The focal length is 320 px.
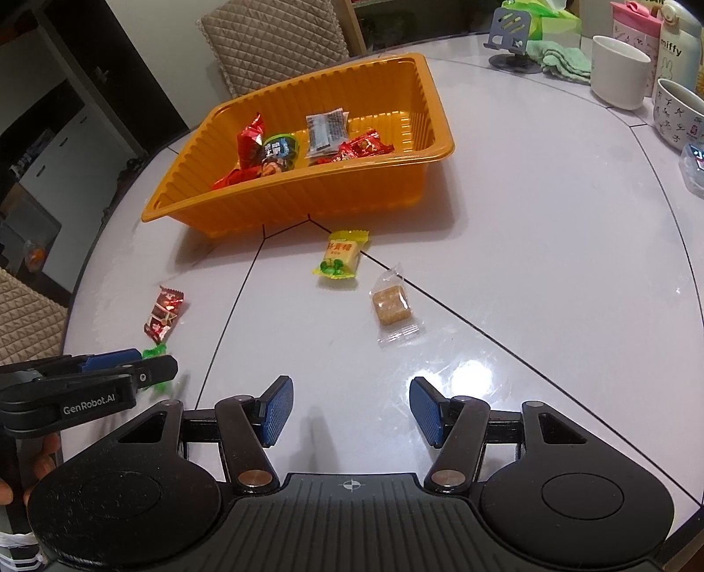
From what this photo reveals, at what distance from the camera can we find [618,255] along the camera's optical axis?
0.189 meters

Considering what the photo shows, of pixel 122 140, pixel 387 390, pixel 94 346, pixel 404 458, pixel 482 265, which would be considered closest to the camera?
pixel 404 458

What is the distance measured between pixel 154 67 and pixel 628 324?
1.581 metres

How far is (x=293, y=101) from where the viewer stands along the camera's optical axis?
1.121 ft

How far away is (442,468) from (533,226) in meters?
0.222

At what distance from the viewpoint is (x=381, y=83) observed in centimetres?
31.3

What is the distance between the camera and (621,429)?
5.45 inches

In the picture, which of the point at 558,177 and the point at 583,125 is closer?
the point at 558,177

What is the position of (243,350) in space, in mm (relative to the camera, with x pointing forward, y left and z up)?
(240, 82, -35)

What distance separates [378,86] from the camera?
31.6 cm

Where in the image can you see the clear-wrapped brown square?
[392, 306]

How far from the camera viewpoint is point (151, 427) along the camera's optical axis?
74mm

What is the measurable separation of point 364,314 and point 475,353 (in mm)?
80

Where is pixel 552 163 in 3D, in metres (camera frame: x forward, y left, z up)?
(0.247, -0.189, 0.133)

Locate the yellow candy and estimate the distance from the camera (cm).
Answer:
(341, 258), 23.7 cm

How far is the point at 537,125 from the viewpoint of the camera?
27.7 centimetres

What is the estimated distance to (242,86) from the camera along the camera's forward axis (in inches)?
35.99

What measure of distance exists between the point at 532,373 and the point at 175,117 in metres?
3.207

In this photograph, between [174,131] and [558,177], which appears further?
[174,131]
